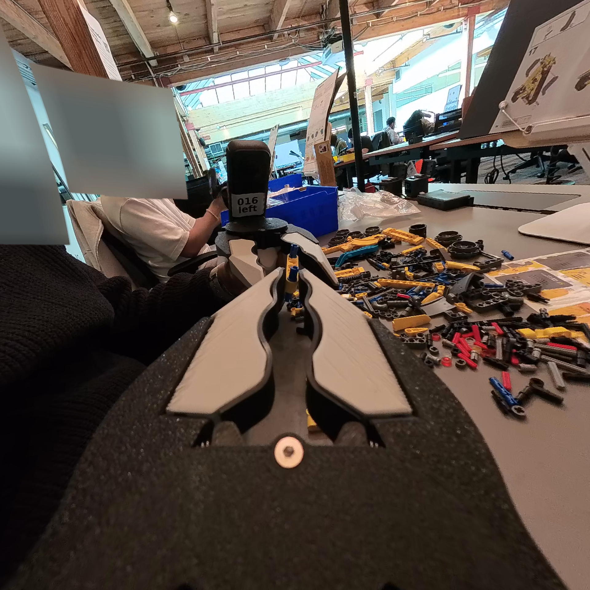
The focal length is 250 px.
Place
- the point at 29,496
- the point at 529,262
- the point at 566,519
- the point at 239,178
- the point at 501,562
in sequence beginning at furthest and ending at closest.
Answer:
the point at 529,262
the point at 239,178
the point at 29,496
the point at 566,519
the point at 501,562

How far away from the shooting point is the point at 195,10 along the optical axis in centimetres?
401.3

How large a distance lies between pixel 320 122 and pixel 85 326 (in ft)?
4.735

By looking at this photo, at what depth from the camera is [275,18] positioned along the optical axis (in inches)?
178.67

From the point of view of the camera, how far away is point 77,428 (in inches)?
7.66

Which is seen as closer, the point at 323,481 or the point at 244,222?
the point at 323,481

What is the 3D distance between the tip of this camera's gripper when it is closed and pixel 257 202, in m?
0.176

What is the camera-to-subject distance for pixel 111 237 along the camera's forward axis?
1.032m

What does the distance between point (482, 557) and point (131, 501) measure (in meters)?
0.060

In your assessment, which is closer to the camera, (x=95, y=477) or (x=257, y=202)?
(x=95, y=477)

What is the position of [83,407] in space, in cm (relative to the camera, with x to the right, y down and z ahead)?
(-17.7, 9.3, 20.6)

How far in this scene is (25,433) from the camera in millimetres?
172

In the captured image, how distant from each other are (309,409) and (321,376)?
0.55 inches

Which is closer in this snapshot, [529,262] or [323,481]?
[323,481]

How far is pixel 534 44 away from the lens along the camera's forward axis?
344 mm

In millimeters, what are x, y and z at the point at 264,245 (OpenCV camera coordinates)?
(-34, -55, 276)

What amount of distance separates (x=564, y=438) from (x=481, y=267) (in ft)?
0.733

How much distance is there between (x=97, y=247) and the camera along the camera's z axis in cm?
91.7

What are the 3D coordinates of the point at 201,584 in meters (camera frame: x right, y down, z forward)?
(-0.014, 0.043, 0.037)

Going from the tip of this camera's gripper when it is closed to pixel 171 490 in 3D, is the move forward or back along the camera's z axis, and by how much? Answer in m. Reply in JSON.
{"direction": "back", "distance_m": 0.106}

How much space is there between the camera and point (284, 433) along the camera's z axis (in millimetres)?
193

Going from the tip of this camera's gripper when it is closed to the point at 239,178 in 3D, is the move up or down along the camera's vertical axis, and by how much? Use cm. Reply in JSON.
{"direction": "up", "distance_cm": 11.0}

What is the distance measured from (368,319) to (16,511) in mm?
241

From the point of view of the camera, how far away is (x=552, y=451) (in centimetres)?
14.3

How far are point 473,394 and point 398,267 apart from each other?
0.715 ft

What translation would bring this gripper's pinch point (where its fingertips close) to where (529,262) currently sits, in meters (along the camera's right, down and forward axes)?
(0.295, -0.027, 0.159)

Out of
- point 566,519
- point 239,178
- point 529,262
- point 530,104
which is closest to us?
point 566,519
